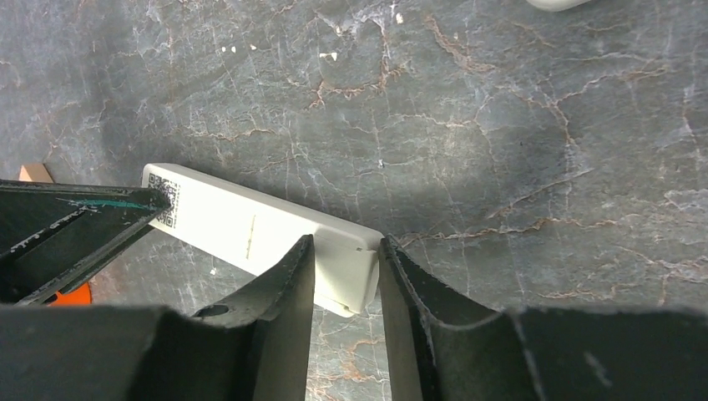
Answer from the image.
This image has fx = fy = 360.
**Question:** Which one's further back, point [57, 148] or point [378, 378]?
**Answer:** point [57, 148]

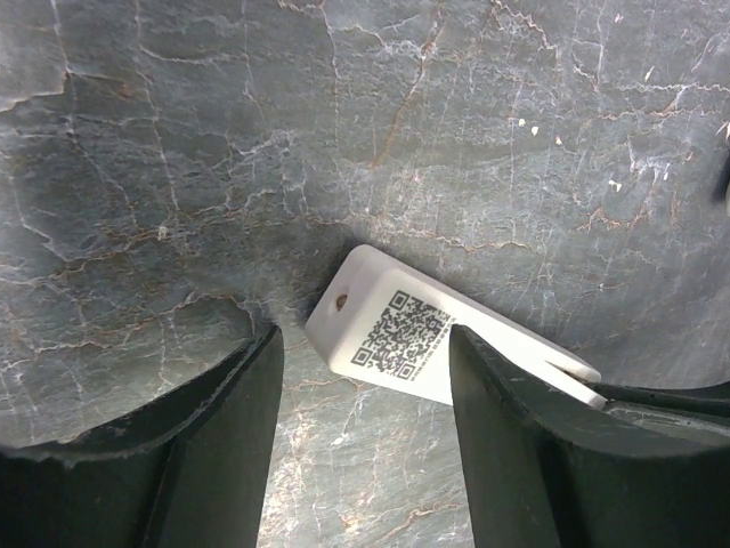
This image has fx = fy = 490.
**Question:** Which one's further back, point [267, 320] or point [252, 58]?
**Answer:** point [267, 320]

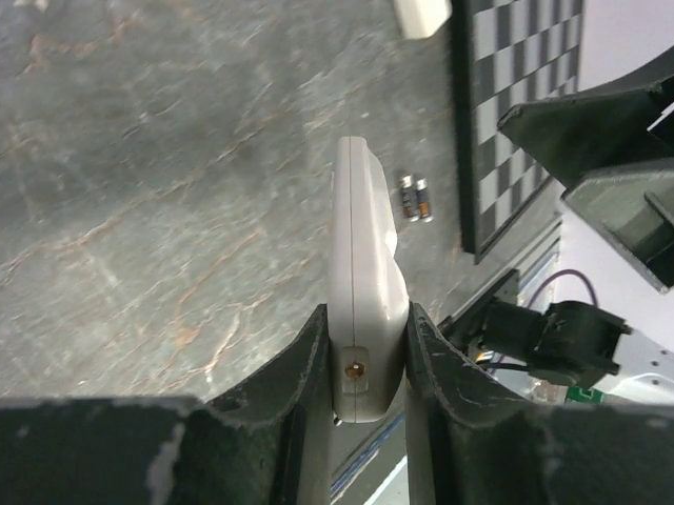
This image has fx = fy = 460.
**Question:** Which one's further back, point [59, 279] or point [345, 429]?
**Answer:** point [345, 429]

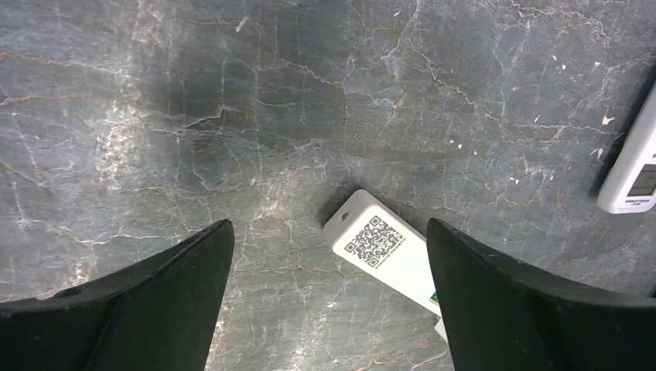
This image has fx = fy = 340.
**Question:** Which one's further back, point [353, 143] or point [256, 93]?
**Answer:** point [353, 143]

